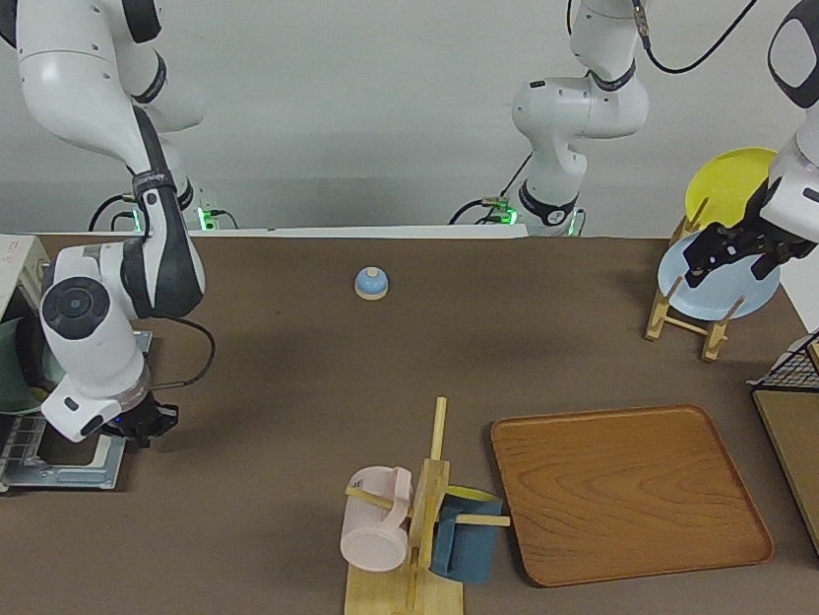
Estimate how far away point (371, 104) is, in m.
1.688
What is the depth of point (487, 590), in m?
0.844
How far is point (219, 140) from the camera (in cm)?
176.3
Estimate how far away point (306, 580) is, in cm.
84.8
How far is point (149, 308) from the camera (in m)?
0.722
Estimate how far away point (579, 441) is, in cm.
97.3
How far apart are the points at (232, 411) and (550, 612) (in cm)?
56.4
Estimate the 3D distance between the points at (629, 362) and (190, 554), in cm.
79.9
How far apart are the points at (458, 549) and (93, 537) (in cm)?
53.7
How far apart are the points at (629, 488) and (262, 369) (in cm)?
62.2
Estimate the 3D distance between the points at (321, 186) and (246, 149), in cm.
26.1
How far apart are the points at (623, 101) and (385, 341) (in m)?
0.608
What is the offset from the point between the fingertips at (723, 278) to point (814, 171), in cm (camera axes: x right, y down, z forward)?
-3.4, -7.6, -20.0
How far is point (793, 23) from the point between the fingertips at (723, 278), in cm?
30.1
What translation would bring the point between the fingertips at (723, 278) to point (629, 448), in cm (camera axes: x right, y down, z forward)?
-3.4, 24.8, 19.0
